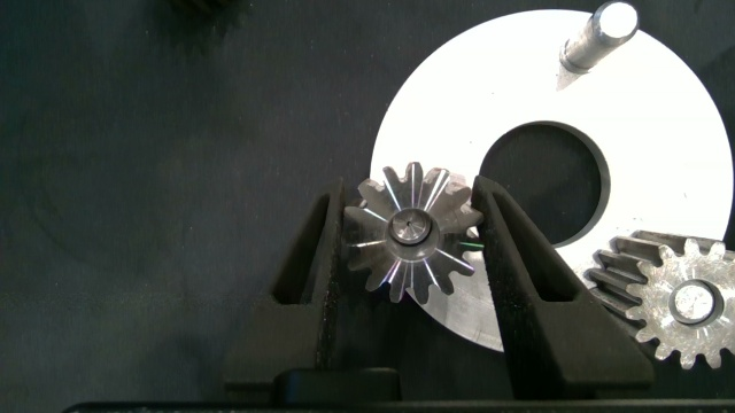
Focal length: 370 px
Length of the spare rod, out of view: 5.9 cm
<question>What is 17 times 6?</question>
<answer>102</answer>
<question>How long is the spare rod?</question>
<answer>5.9 cm</answer>
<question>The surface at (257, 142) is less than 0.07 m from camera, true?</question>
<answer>Nope</answer>
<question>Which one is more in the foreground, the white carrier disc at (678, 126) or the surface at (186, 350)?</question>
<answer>The white carrier disc at (678, 126)</answer>
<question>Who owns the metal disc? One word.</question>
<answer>Unknown</answer>
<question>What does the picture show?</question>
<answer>A black two-fingered gripper is around a metal gear, above a dark surface with a pale disc and another gear.</answer>
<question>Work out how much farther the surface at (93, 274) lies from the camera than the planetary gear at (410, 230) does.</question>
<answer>0.064 m</answer>
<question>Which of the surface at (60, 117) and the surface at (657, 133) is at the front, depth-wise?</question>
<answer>The surface at (657, 133)</answer>
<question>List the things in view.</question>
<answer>Gripper fingers, gears, round plate with a pin, dark surface</answer>
